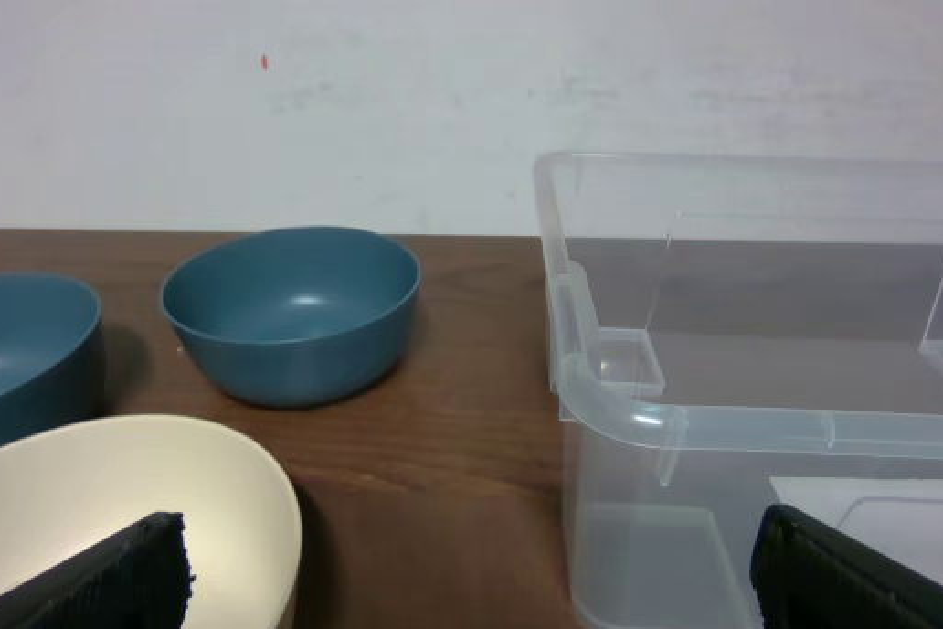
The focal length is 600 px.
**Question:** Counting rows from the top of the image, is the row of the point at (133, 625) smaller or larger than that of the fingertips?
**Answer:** Larger.

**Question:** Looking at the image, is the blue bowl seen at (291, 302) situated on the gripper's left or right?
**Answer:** Left.

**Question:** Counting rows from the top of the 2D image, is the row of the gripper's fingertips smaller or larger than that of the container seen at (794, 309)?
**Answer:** Larger.

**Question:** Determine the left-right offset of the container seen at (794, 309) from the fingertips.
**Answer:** Right by 241 millimeters.

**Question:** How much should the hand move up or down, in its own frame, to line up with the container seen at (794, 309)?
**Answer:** Down by 101 millimeters.

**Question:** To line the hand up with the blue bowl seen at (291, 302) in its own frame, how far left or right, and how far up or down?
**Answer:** Left by 132 millimeters and down by 114 millimeters.

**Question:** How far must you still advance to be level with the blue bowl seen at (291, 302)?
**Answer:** 360 millimeters.

